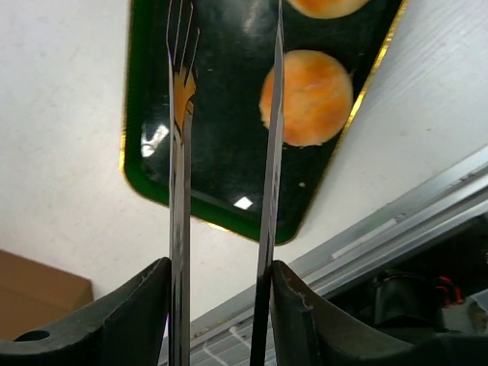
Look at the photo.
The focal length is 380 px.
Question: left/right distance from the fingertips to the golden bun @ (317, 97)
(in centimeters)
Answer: 6.1 cm to the right

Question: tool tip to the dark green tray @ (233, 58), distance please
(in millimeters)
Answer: 210 mm

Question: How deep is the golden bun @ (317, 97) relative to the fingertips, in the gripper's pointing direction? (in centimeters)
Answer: 14.9 cm

